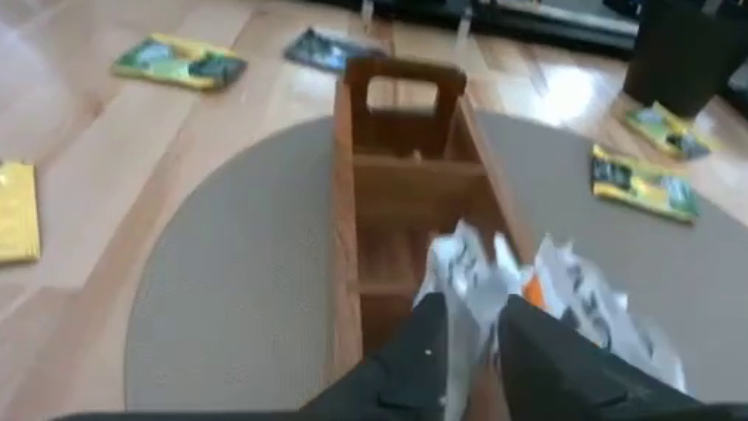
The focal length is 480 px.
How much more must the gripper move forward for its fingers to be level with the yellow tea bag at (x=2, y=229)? 94 millimetres
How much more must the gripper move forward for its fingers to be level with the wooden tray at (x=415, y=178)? 125 millimetres
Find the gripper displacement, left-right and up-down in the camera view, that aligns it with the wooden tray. Left by 19 millimetres, then up by 0 millimetres
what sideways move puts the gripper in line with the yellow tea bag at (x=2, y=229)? Left by 194 millimetres
